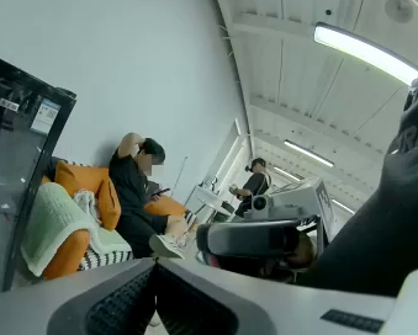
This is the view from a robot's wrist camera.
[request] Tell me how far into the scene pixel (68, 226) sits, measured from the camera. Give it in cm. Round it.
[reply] Looks like 60 cm.
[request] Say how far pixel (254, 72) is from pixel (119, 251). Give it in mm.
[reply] That's roughly 3170 mm.
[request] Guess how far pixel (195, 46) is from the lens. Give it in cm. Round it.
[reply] 178 cm or so.
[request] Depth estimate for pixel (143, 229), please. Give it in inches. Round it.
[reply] I'd estimate 44 in.
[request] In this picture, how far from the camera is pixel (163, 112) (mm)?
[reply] Approximately 1783 mm.
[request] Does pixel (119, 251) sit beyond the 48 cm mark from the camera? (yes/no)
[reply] yes
